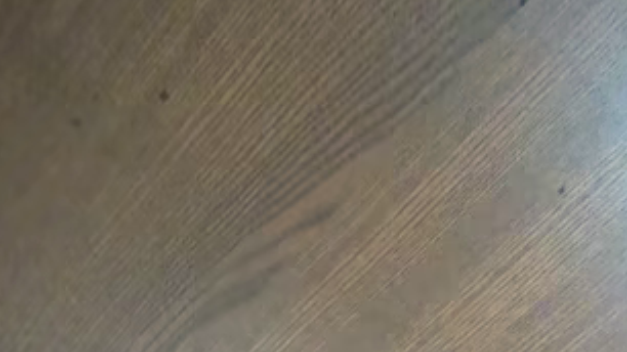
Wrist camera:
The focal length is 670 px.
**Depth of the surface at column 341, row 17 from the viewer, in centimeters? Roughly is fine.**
26 centimeters

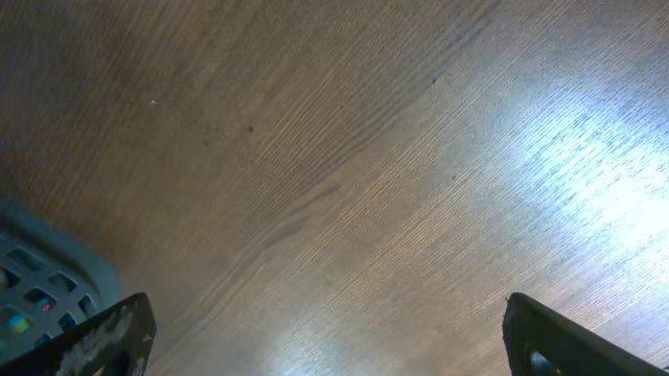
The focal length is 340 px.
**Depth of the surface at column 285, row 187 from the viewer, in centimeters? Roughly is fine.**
29 centimeters

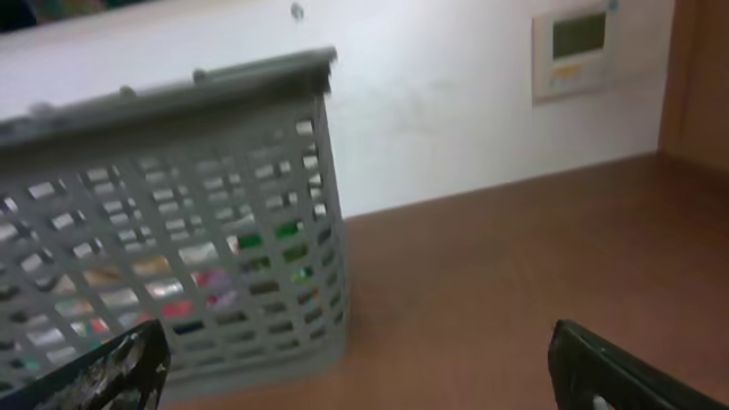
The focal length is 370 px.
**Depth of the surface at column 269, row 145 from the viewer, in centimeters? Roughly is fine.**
24 centimeters

